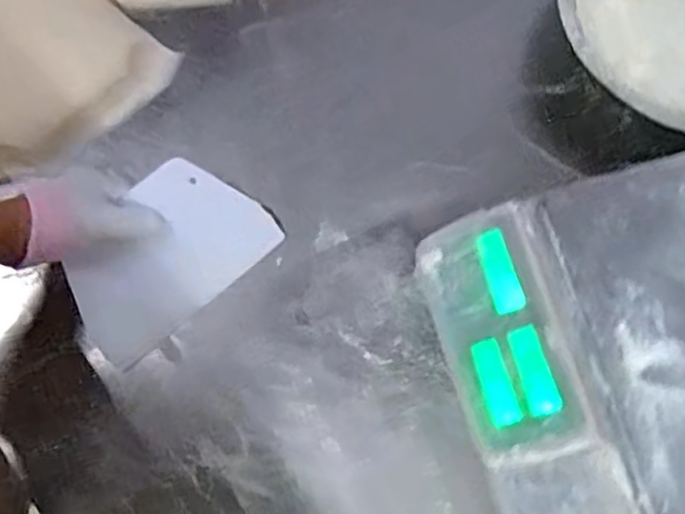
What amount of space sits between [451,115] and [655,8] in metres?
0.233

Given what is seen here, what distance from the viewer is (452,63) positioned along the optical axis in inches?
26.63

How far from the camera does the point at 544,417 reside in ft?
1.642

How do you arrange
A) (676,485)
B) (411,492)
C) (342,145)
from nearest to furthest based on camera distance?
(676,485) → (411,492) → (342,145)

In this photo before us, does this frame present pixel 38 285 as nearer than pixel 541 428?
No

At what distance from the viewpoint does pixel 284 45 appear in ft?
2.233

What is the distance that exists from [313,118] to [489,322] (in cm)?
27.8

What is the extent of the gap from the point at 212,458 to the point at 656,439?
1.179 feet

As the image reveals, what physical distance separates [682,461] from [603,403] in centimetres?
6.2

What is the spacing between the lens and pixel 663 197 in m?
0.502

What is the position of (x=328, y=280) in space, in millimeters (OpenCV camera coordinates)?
(-13, 22, 604)

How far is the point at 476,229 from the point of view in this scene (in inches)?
21.21

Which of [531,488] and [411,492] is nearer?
[531,488]

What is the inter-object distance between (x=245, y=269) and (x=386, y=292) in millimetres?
133

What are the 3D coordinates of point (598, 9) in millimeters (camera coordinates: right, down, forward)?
(256, -247, 644)

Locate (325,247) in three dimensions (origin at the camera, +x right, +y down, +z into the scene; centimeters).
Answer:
(-1.6, -0.9, 60.9)

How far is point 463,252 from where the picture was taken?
541mm

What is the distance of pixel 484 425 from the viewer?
20.93 inches

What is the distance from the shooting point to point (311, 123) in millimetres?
661

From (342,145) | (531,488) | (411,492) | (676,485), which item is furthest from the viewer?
(342,145)

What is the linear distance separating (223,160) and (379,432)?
30.1cm

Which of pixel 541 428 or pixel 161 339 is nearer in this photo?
pixel 541 428

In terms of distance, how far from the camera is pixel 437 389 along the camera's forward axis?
0.572 meters
